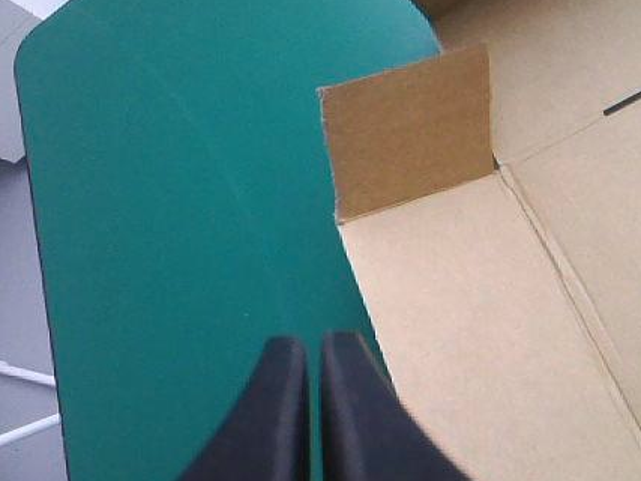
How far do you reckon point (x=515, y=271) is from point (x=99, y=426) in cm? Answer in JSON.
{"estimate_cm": 31}
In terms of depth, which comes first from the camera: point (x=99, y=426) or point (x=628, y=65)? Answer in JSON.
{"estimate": "point (x=628, y=65)"}
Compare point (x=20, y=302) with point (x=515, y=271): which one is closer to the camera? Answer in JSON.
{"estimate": "point (x=515, y=271)"}
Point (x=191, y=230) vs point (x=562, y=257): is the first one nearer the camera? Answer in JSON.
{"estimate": false}
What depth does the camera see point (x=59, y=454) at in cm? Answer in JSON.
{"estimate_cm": 154}
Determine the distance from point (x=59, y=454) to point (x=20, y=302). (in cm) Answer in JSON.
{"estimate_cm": 35}
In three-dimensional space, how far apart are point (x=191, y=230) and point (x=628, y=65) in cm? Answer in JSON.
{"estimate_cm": 30}
